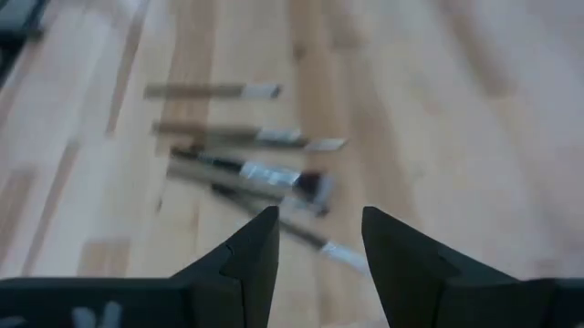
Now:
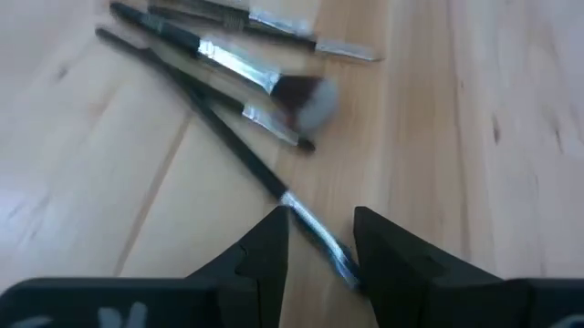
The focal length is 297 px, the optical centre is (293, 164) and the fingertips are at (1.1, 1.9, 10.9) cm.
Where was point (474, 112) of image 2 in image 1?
[405, 163]
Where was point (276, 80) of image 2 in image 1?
[298, 178]
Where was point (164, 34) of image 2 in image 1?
[214, 164]
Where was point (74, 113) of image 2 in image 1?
[178, 227]
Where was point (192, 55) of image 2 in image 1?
[235, 173]
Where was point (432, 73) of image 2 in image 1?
[376, 144]
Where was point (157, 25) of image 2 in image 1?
[210, 160]
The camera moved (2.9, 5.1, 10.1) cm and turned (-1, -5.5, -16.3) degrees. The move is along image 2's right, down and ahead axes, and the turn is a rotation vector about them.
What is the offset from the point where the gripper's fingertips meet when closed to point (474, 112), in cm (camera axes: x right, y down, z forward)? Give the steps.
Match in image 1: (405, 163)
Lens distortion: small
Corrected for the turn = (405, 163) rotated by (1, 5.5, 16.3) degrees = (435, 195)
Shift in y = 195 − 112 = 83 px
Pixels from centre = 195 − 164 = 31 px
Depth = (focal length × move down − pixels from centre × move ahead) / shift = (297 × 5.1 − 31 × 10.1) / 83 = (1514.7 − 313.1) / 83 = 1201.6 / 83 = 14.5 cm
Right of the camera = (x − centre x) × depth / focal length = (474 − 293) × 14.5 / 297 = 8.8 cm
Down from the camera = (y − centre y) × depth / focal length = (112 − 164) × 14.5 / 297 = -2.5 cm
From the fingertips = (right, down, depth) − fingertips = (8.8, -2.5, 14.5) − (1.1, 1.9, 10.9) = (7.7, -4.4, 3.6) cm
If I closed now, would that point be between the fingertips? no
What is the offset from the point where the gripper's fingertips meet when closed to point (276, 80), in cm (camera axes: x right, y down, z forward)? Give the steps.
Match in image 1: (298, 178)
Lens distortion: small
Corrected for the turn = (298, 178) rotated by (1, 5.5, 16.3) degrees = (323, 178)
Shift in y = 178 − 80 = 98 px
Pixels from centre = 178 − 164 = 14 px
Depth = (focal length × move down − pixels from centre × move ahead) / shift = (297 × 5.1 − 14 × 10.1) / 98 = (1514.7 − 141.4) / 98 = 1373.3 / 98 = 14.0 cm
Right of the camera = (x − centre x) × depth / focal length = (276 − 293) × 14.0 / 297 = -0.8 cm
Down from the camera = (y − centre y) × depth / focal length = (80 − 164) × 14.0 / 297 = -4.0 cm
From the fingertips = (right, down, depth) − fingertips = (-0.8, -4.0, 14.0) − (1.1, 1.9, 10.9) = (-1.9, -5.9, 3.1) cm
If I closed now, would that point be between the fingertips? no
